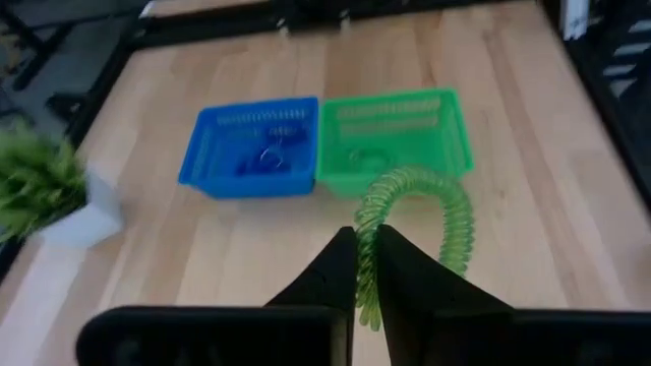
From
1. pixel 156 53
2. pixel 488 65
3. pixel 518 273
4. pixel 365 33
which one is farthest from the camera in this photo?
pixel 156 53

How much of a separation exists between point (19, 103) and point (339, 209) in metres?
2.700

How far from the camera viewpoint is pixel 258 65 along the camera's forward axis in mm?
535

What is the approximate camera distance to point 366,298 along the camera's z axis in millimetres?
96

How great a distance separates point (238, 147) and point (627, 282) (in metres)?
0.434

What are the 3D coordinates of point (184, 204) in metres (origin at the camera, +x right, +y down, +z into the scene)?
(-0.180, 0.023, 0.411)

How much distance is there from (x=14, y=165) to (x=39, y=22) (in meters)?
3.355

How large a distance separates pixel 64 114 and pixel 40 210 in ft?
0.999

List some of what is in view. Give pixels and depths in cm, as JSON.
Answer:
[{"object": "coil", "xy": [455, 220], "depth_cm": 10.5}]

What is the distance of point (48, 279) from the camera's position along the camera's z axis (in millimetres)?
386

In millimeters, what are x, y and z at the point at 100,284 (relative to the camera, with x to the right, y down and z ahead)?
(-260, 111, 371)

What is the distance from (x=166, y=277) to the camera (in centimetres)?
36.2

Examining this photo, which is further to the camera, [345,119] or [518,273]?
[345,119]

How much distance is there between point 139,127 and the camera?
50.4 centimetres

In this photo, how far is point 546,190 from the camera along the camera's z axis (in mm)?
342

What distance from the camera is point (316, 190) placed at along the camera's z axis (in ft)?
1.275

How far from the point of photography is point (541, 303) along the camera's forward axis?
289 mm

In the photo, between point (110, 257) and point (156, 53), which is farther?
point (156, 53)
